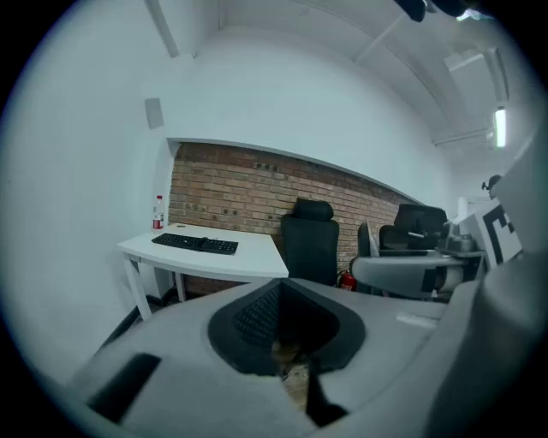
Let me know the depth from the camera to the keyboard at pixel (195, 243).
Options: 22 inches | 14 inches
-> 22 inches
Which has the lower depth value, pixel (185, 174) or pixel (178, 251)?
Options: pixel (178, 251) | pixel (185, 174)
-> pixel (178, 251)
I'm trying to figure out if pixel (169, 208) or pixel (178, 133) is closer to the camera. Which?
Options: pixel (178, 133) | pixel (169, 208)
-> pixel (178, 133)
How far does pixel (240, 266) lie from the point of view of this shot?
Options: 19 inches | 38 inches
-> 19 inches
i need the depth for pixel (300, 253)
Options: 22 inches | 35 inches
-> 35 inches
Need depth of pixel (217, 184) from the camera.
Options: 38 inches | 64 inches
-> 38 inches
